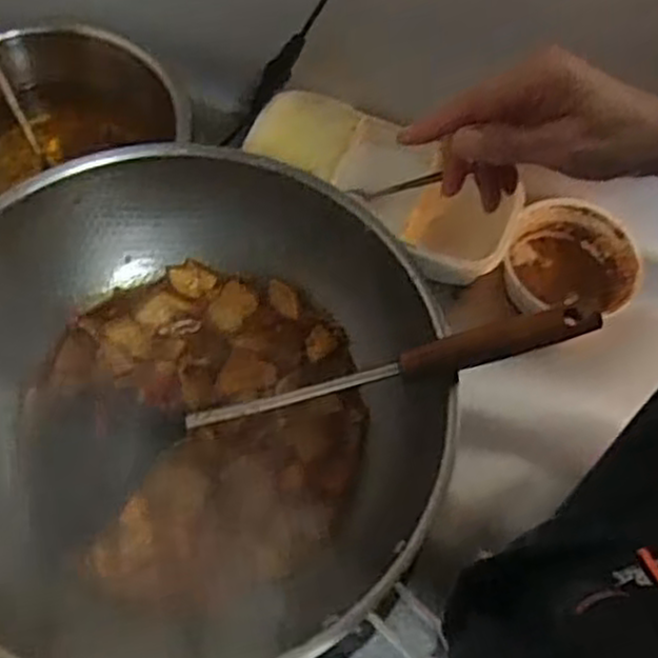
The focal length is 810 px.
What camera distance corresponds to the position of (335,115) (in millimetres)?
716

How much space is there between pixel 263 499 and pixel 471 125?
0.855 ft

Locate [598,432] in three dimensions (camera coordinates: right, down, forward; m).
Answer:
(0.308, 0.118, 0.938)

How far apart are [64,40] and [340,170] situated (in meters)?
0.265

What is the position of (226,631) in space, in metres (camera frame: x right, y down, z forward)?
(-0.061, 0.179, 0.484)

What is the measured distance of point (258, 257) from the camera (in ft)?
1.916

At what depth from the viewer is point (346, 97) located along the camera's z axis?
2.326ft

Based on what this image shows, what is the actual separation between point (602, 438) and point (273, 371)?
528mm

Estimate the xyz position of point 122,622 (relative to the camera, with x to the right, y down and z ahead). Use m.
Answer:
(-0.120, 0.171, 0.475)

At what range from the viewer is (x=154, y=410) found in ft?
1.729

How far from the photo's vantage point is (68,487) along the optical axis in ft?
1.614

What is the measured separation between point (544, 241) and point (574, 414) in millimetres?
278

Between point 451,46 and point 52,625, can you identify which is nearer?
point 52,625

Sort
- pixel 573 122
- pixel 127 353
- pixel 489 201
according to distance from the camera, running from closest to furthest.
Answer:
pixel 573 122 < pixel 489 201 < pixel 127 353

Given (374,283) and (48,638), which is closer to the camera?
(48,638)

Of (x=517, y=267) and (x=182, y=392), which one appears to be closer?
(x=182, y=392)

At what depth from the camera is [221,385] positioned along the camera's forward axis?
1.794 feet

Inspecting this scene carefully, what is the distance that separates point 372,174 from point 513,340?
0.967 feet

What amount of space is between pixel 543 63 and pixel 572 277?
0.333 m

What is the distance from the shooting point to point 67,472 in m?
0.494

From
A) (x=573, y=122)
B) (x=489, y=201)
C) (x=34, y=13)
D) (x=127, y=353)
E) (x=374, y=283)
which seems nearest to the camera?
(x=573, y=122)

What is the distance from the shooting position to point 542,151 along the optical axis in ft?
1.443

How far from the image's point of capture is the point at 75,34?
2.277 feet
